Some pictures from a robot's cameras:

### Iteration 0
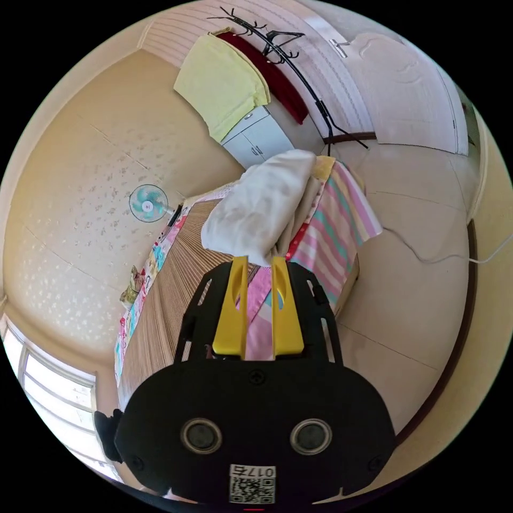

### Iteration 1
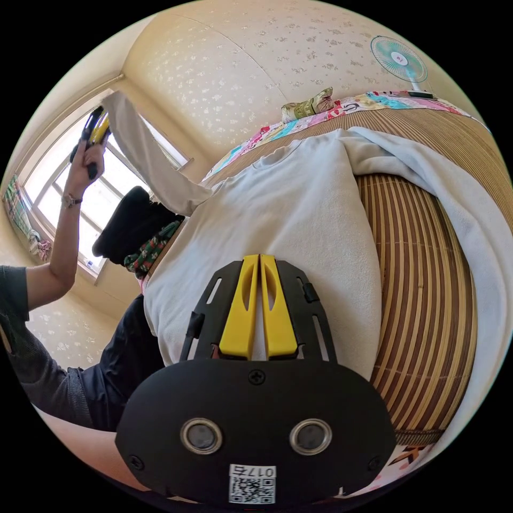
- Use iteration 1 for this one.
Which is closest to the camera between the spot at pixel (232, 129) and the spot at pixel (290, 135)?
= spot at pixel (290, 135)
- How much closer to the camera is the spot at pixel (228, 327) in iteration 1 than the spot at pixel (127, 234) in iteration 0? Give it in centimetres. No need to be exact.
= 119
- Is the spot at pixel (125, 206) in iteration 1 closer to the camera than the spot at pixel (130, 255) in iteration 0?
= yes
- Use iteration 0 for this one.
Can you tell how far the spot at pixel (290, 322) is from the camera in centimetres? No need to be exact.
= 7
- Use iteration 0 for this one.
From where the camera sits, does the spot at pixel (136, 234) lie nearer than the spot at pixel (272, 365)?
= no
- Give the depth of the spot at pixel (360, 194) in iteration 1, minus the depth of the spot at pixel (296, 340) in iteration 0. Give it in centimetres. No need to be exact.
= 9
